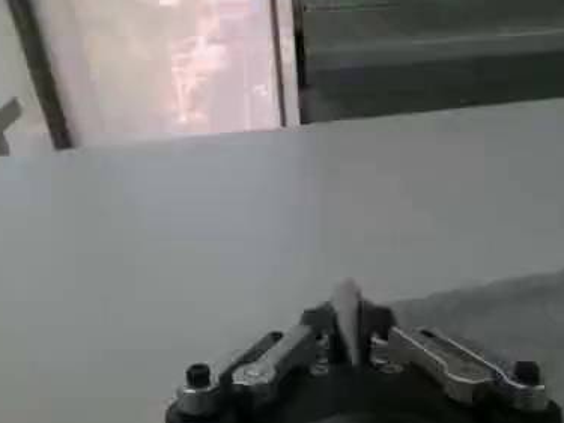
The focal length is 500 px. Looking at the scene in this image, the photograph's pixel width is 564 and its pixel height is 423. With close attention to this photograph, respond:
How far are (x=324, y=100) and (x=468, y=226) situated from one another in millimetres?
1094

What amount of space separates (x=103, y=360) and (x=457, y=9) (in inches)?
46.49

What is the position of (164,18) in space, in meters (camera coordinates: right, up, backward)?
(-0.335, 0.554, -1.437)

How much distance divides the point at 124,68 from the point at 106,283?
1379 mm

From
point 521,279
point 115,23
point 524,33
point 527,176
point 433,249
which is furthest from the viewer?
point 115,23

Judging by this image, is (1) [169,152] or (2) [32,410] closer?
(2) [32,410]

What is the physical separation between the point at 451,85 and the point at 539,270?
47.43 inches

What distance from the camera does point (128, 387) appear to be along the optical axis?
20.8 cm

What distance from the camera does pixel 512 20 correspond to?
3.394 ft

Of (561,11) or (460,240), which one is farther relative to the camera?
(561,11)

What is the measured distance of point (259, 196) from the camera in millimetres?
336

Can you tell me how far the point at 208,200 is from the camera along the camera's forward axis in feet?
1.101

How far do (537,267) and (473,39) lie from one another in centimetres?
82.0

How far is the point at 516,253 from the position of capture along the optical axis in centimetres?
25.7

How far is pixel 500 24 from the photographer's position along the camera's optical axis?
1017 millimetres

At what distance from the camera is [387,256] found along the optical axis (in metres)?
0.265

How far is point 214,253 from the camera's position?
283mm

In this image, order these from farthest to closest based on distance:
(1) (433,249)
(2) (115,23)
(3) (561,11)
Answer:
(2) (115,23) > (3) (561,11) > (1) (433,249)

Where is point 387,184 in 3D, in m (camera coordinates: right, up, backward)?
(0.072, 0.019, -0.335)

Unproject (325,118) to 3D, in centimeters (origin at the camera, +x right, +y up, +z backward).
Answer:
(12.2, 25.7, -135.5)

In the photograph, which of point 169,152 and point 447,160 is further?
point 169,152

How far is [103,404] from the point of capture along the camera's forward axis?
202mm

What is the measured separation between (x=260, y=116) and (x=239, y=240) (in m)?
1.330
